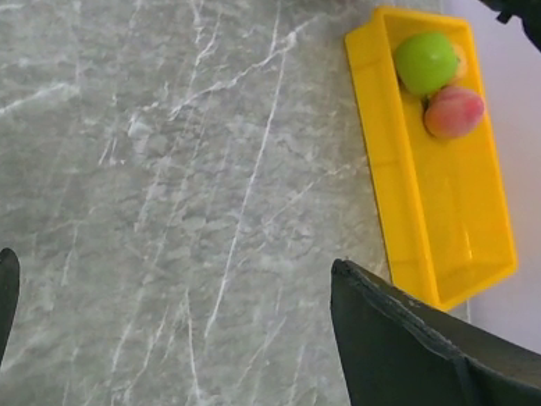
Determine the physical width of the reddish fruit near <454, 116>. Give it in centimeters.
8 cm.
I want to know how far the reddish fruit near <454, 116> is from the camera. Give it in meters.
0.74 m.
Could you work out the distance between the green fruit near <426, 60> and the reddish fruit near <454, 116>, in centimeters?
10 cm.
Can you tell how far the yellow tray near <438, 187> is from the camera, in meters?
0.79 m.
